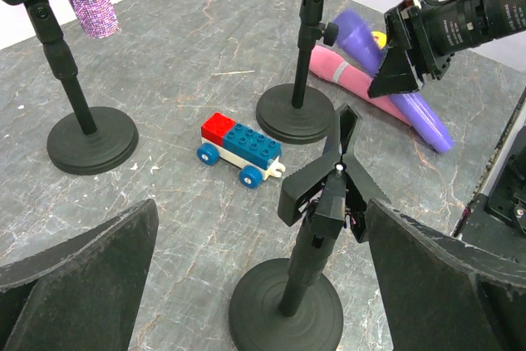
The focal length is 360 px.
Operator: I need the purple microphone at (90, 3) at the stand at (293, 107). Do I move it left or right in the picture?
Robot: Right
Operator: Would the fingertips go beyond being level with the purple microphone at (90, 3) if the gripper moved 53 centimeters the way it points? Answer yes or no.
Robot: Yes
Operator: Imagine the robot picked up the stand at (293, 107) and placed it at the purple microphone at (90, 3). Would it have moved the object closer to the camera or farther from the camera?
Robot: Closer
